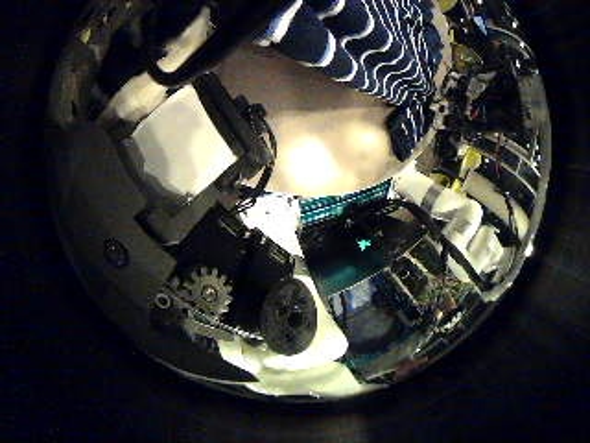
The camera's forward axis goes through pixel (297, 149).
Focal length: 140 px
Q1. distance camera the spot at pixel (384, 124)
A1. I'd estimate 9.4 inches.

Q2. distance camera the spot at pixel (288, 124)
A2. I'd estimate 7.5 inches.

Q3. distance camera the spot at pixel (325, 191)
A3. I'd estimate 9.9 inches.

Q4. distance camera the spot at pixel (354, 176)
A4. I'd estimate 10.3 inches.

